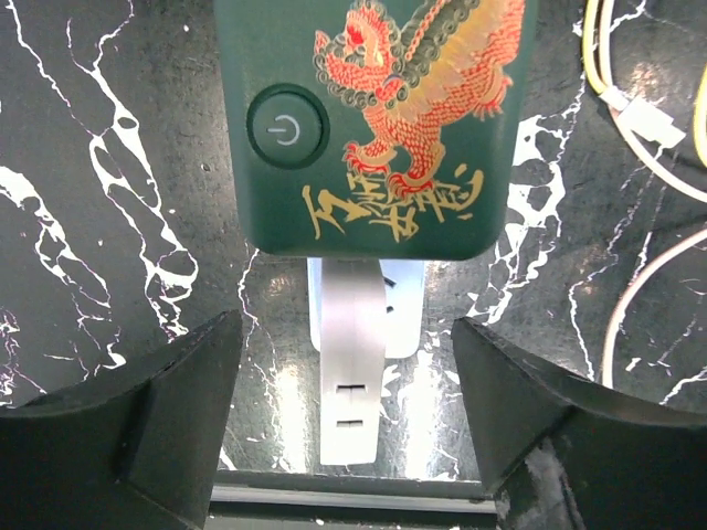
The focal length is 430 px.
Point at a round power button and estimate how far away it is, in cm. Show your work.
Pixel: (285, 127)
Endpoints: (286, 92), (286, 167)
Span in the image = 167 − 92 = 75 px
Actual span ≈ 1.3 cm
Depth = focal length × actual span / span in the image = 430 × 1.3 / 75 = 7.5 cm
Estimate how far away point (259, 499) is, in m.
0.277
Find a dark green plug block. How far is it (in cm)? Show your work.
Pixel: (373, 110)
Endpoints: (230, 129), (516, 129)
Span in the image = 516 − 230 = 286 px
Actual span ≈ 5.4 cm
Depth = focal length × actual span / span in the image = 430 × 5.4 / 286 = 8.1 cm
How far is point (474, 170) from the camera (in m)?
0.082
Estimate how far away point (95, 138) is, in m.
0.170
